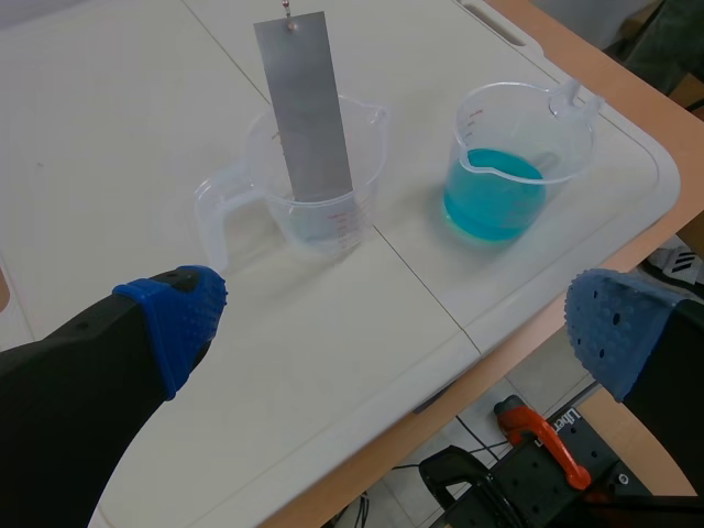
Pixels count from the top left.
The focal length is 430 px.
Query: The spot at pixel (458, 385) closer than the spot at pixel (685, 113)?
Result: Yes
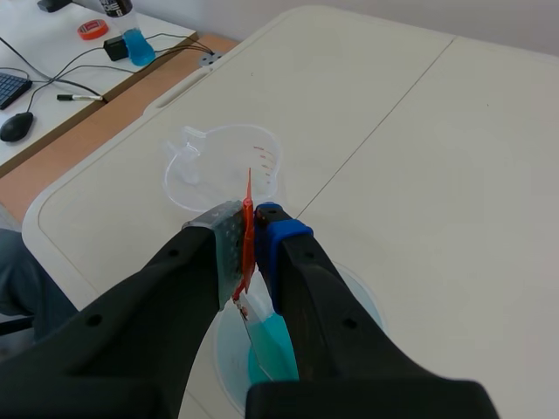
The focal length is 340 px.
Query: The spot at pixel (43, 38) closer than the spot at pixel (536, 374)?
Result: No
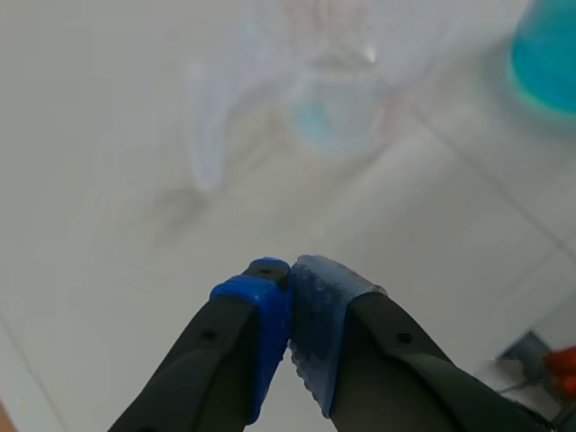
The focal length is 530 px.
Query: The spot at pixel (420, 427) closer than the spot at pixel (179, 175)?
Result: Yes
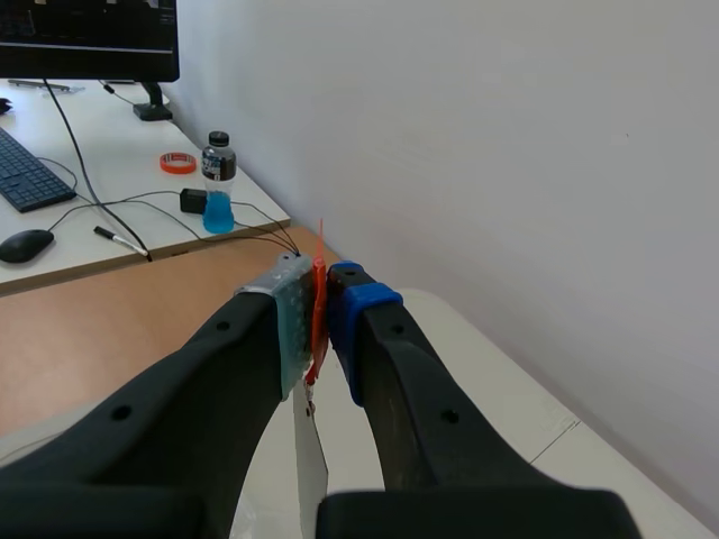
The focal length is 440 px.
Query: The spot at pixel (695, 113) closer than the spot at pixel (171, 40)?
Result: Yes
